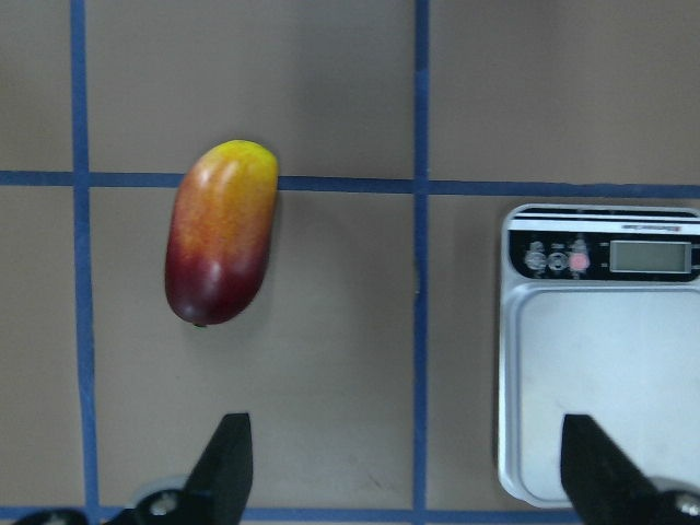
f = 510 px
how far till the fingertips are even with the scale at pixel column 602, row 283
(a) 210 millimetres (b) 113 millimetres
(a)
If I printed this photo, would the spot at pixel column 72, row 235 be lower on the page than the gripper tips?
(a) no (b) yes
(a)
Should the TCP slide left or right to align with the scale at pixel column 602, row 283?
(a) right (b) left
(a)
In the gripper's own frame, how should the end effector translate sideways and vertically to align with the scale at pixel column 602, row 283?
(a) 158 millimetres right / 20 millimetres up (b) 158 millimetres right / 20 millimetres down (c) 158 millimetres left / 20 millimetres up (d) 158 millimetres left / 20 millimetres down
(b)
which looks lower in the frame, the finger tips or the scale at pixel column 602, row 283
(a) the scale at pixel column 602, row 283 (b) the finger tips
(b)
